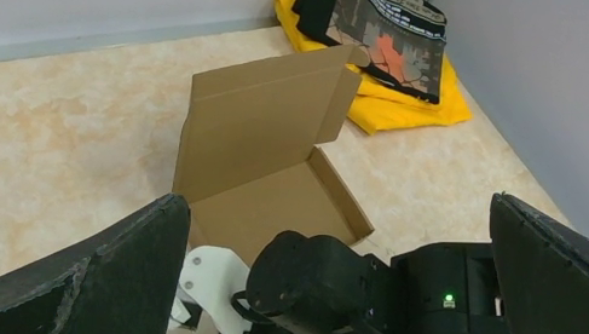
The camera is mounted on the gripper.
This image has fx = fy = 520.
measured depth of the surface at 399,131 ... 80 cm
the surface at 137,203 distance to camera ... 59 cm
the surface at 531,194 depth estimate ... 84 cm
